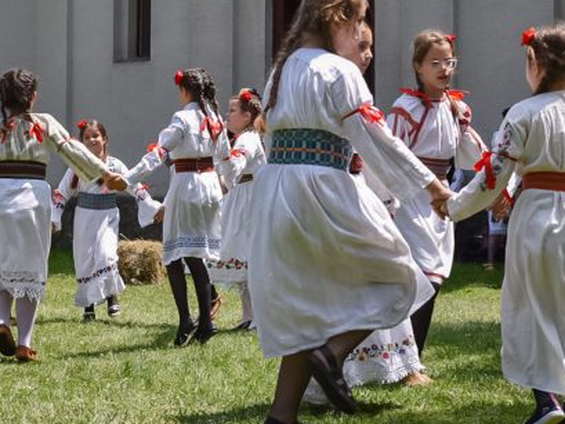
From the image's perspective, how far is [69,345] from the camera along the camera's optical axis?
887 centimetres

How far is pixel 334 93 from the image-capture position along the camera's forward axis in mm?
5155

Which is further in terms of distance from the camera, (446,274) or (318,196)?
(446,274)

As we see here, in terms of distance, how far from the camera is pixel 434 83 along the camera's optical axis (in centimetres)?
690

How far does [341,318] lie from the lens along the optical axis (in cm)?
515

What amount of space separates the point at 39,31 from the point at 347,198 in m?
16.6

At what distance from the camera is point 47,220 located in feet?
26.3

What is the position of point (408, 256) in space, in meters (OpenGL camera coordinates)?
(0.52, -0.18, -5.27)

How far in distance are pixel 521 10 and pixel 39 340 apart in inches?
370

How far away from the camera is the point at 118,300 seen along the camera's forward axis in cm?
1217

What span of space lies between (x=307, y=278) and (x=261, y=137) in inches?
199

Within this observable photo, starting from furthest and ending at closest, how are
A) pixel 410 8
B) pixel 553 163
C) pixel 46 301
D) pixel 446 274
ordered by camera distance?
1. pixel 410 8
2. pixel 46 301
3. pixel 446 274
4. pixel 553 163

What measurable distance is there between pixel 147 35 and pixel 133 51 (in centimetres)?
35

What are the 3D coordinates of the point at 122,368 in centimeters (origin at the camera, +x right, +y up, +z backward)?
(-94, -92, -750)

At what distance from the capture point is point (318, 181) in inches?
204

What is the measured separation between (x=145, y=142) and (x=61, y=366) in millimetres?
12171

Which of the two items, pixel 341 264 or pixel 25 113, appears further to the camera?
pixel 25 113

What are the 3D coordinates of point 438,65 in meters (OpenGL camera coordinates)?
(0.85, 0.79, -6.91)

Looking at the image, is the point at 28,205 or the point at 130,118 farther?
the point at 130,118

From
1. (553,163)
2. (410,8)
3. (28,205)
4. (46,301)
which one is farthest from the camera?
(410,8)

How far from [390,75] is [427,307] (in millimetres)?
11113

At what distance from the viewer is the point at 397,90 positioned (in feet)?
57.8

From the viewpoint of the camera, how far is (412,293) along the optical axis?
208 inches
